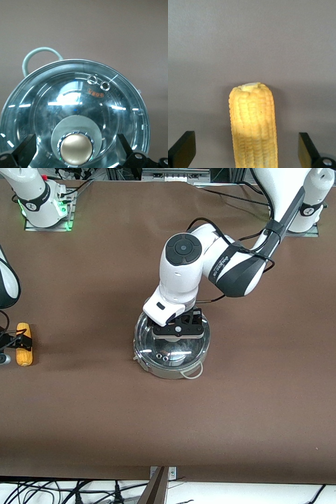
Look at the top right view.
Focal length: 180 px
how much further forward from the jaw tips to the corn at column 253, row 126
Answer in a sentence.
In the pointing direction, the distance still to close between the jaws and the corn at column 253, row 126 is 1.5 centimetres.
